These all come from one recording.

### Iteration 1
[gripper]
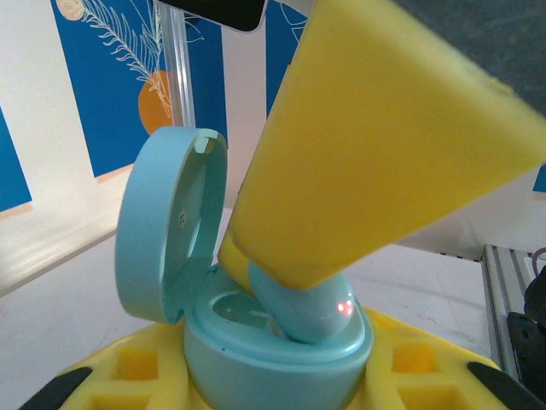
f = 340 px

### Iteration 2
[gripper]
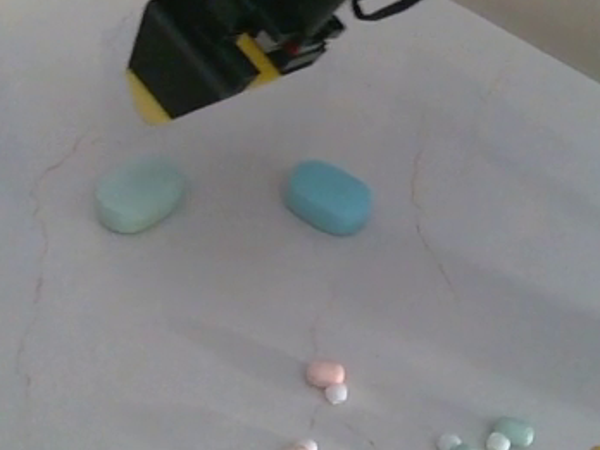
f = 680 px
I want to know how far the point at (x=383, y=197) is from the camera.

49.6 centimetres.

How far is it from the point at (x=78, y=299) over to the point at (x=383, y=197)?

22.5 centimetres.

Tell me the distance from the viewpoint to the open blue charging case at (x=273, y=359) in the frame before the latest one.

5.5 centimetres.

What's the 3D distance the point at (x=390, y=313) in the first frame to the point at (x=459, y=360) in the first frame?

47.7 centimetres.

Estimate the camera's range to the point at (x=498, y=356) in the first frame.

42.8 centimetres.

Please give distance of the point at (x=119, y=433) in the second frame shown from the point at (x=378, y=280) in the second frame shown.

18.8 centimetres.

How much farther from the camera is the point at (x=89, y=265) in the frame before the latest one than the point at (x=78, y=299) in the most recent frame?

22.3 centimetres.

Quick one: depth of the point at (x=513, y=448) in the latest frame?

38.1 centimetres.

